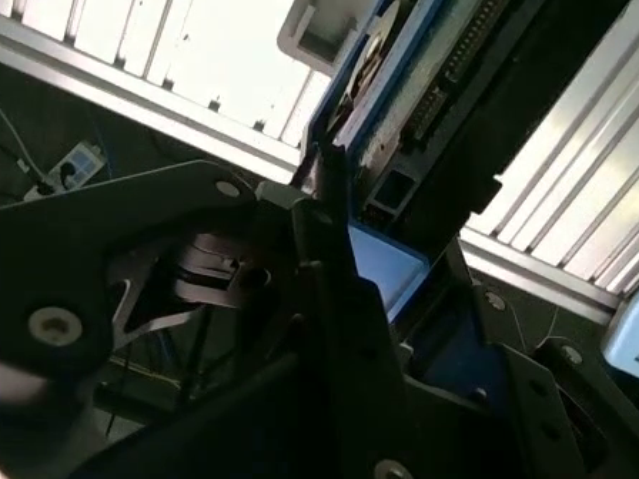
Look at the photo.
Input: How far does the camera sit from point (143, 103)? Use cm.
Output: 47.2 cm.
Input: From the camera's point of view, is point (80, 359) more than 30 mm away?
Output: Yes.
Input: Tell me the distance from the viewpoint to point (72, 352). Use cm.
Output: 6.5 cm.
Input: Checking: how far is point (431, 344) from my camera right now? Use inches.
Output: 5.0 in.
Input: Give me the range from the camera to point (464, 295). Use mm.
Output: 123 mm.
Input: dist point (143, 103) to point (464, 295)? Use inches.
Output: 16.2 in.
